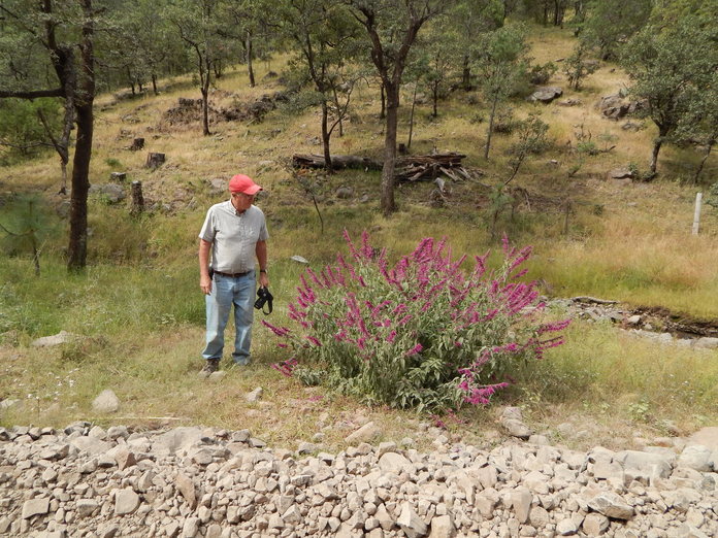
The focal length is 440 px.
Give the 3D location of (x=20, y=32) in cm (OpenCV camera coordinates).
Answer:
(-666, -465, 856)

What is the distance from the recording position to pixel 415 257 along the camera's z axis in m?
4.69

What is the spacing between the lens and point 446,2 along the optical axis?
13.5 metres

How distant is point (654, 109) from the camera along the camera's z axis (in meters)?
20.7

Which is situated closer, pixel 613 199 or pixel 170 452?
pixel 170 452

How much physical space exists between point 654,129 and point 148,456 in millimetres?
29826

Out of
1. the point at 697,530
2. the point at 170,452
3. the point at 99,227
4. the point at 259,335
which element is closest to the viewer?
the point at 697,530

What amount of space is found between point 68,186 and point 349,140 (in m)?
13.4

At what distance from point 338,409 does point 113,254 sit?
10074mm

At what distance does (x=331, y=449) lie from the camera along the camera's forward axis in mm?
3283

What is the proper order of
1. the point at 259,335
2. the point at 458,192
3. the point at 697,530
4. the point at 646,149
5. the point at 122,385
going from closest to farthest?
the point at 697,530 → the point at 122,385 → the point at 259,335 → the point at 458,192 → the point at 646,149

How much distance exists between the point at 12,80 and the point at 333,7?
1256 centimetres

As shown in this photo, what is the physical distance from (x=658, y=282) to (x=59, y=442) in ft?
34.3

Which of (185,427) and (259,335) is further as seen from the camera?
(259,335)

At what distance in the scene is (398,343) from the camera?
3775 millimetres

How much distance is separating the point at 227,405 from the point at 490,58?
2937 centimetres

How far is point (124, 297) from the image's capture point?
23.1 ft

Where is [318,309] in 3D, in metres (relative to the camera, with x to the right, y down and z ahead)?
(-0.42, 0.42, 4.46)

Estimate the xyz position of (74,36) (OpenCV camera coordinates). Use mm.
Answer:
(-5804, -4750, 8898)

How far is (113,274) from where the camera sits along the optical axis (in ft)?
28.8

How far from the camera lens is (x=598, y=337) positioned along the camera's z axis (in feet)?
19.9

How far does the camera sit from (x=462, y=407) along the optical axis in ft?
12.9

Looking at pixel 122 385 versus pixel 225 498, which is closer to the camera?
pixel 225 498
